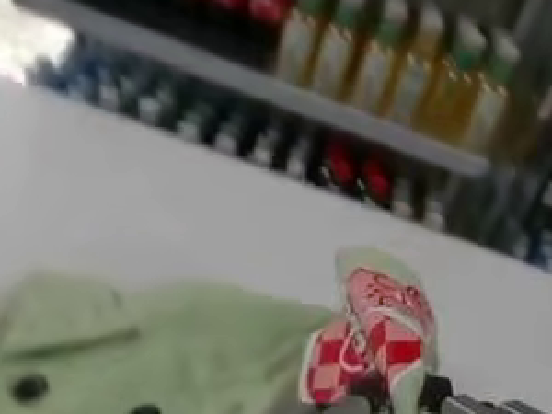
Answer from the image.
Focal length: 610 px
Prompt: In the actual world, the spot at (85, 276) is how far from the spot at (379, 107)? Tell me briefly.
Response: Roughly 798 millimetres in a straight line.

Prompt: Work out how far the spot at (379, 107) is from the camera's viewpoint. Tell me briefly.
Response: The depth is 1101 millimetres.

Prompt: distance from camera to the spot at (322, 37)? Tell me briefly.
Response: Approximately 1081 millimetres.

Prompt: Can you tell how far the spot at (24, 23) is from the camera? Tell me briefly.
Response: It's about 1725 millimetres away.

Prompt: Looking at this photo, what's the depth of the spot at (403, 127)? Tell me briefly.
Response: Approximately 1097 millimetres.

Prompt: Any idea how far the spot at (39, 367) is from the spot at (468, 306)? Tell me briefly.
Response: That's roughly 329 millimetres.

Prompt: Which is farther away in this picture, the spot at (85, 276) or the spot at (39, 367)? Tell me briefly.
Response: Looks like the spot at (85, 276).

Prompt: Range to the spot at (468, 306)? Tell me briefly.
Response: Close to 495 millimetres.

